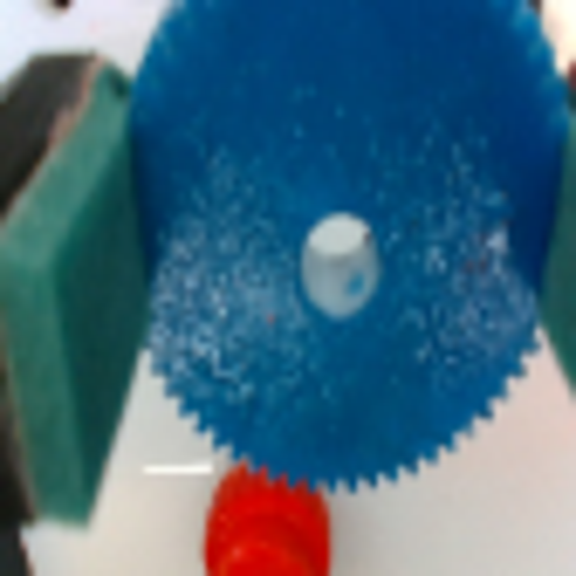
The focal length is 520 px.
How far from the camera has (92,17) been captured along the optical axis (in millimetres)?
250

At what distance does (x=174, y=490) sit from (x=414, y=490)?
16.0 cm

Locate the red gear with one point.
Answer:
(270,524)

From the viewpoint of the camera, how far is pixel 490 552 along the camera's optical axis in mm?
345

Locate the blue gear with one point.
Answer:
(325, 257)

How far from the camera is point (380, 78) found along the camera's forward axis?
0.08 metres

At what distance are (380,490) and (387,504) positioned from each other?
1.4cm

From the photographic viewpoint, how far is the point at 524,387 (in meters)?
0.29

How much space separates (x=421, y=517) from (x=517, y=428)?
0.09 m

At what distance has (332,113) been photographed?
0.09 metres

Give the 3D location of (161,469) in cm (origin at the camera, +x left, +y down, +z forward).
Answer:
(8.4, 11.7, 31.8)

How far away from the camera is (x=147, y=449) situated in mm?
313

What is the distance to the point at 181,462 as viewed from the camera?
0.32m

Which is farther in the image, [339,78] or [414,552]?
[414,552]

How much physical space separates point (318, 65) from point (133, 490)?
1.041 ft

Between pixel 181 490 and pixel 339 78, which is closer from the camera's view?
pixel 339 78

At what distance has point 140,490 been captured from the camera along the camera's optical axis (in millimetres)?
324

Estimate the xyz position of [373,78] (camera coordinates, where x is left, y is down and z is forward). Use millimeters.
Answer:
(-14, -36, 83)
